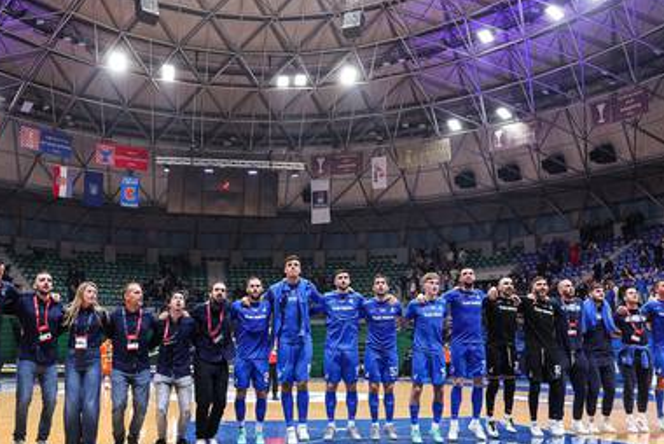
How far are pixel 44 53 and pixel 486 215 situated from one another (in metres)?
27.3

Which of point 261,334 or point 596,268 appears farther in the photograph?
point 596,268

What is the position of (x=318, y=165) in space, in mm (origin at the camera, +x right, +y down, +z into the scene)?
(-674, -2917, 34749)

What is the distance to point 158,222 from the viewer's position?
45.3m

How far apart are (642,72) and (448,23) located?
9.46 meters

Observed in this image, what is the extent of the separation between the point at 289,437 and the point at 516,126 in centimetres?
2324

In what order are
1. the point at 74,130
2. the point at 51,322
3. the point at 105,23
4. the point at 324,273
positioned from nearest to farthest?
the point at 51,322 < the point at 105,23 < the point at 74,130 < the point at 324,273

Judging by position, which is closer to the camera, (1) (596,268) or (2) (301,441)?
(2) (301,441)

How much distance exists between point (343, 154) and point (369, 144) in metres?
4.93

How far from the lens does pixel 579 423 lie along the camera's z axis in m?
11.8

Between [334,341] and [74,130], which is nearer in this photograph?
[334,341]

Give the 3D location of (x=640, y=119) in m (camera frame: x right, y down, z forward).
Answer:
(15.34, -5.09, 33.86)

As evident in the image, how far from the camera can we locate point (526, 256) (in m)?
40.1

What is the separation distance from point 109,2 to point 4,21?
4.59 m

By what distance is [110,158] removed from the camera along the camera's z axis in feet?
106

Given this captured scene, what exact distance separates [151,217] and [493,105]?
2310cm

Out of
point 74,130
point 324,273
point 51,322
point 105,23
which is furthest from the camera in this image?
point 324,273

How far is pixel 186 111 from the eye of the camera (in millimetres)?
38621

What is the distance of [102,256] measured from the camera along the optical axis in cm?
4347

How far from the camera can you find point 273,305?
35.8ft

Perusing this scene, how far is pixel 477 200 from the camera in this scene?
41982mm

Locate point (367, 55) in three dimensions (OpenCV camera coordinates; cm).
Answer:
(185, -862, 3492)

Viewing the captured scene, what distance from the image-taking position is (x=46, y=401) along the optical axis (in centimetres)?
983
